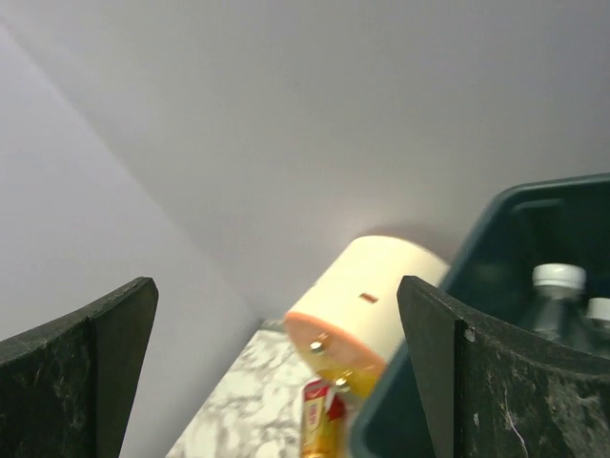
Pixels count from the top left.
I need to know which of the spot at (x=231, y=291) and the spot at (x=537, y=262) is farther from the camera.
A) the spot at (x=537, y=262)
B) the spot at (x=231, y=291)
Answer:
B
distance camera the spot at (x=604, y=114)
A) 0.180m
B) 0.367m
Answer:
B
The spot at (x=366, y=333) is how far from the camera?
A) 0.290m
B) 0.171m
C) 0.489m
D) 0.102m
Answer:
C
Determine whether the spot at (x=444, y=316) or the spot at (x=373, y=355) is closer to the camera.
A) the spot at (x=373, y=355)
B) the spot at (x=444, y=316)
Answer:
B
For this image, is the spot at (x=73, y=259) less than 0.6m away from the camera?
A) No
B) Yes
Answer:
A
